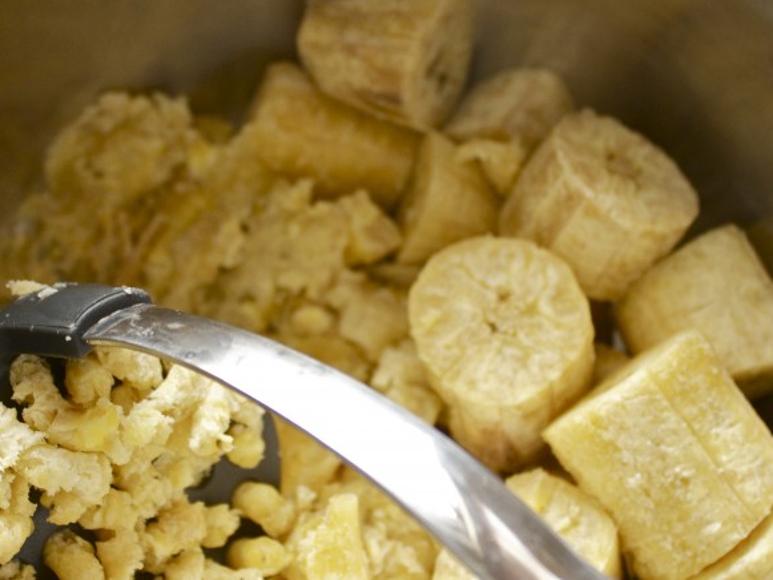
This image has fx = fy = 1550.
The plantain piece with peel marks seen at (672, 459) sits 25.7 cm from the camera.
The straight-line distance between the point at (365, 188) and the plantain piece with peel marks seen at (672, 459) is 9.0 cm.
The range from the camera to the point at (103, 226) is 30.3 cm.
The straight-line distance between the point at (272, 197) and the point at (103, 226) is 3.4 cm.
